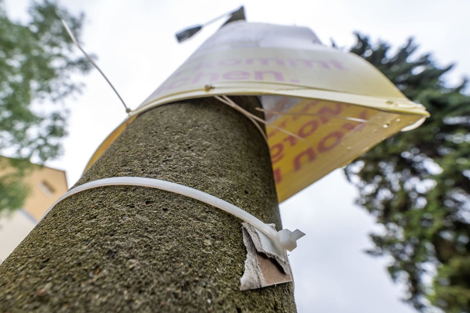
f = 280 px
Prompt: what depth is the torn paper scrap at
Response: 16.8 cm

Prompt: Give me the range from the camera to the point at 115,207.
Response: 16.7 cm

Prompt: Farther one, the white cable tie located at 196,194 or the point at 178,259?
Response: the white cable tie located at 196,194

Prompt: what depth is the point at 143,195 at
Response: 17.6 cm

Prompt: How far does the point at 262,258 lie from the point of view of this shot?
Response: 16.9 cm

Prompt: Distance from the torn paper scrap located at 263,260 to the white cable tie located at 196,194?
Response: 5.7 cm

